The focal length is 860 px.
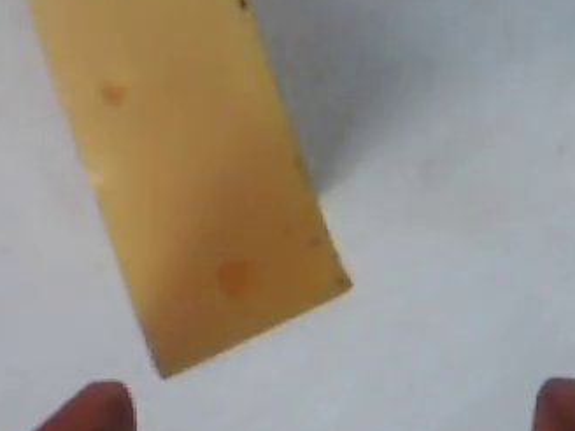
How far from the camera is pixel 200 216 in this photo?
12.5 centimetres

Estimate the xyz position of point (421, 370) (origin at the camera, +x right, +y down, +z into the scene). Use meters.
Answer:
(0.033, 0.038, 0.208)

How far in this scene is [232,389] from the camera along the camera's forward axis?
19.7 centimetres

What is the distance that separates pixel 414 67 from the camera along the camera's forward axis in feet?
0.541

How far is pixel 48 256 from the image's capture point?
169mm

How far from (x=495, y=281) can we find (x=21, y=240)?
0.104 meters

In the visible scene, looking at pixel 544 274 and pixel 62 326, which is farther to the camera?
pixel 544 274

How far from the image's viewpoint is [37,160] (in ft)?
0.518

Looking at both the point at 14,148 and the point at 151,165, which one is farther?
the point at 14,148

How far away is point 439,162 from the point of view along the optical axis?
17.7 cm

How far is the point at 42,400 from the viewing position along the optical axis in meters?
0.186

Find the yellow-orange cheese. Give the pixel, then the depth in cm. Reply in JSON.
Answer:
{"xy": [172, 116], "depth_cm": 12.6}

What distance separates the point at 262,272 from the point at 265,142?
19 mm

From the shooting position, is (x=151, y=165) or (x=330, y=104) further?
(x=330, y=104)

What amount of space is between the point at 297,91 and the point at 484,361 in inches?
3.56

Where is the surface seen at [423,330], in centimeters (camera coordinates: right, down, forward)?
(3.2, 2.7, 20.1)

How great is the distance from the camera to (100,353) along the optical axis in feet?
0.602

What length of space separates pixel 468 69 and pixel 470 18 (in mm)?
10
